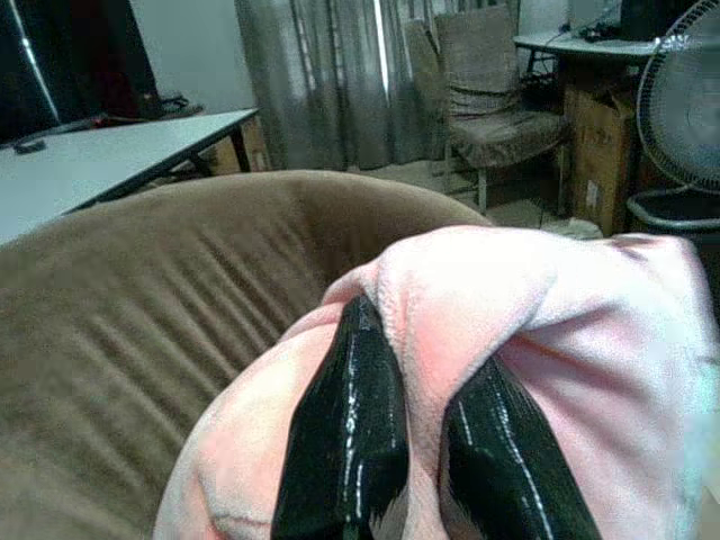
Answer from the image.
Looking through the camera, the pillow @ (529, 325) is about 8 centimeters away.
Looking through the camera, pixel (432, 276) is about 8 centimeters away.
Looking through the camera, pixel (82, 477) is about 42 centimeters away.
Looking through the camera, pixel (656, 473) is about 10 centimeters away.
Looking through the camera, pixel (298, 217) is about 66 centimeters away.
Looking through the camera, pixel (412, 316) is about 8 centimeters away.
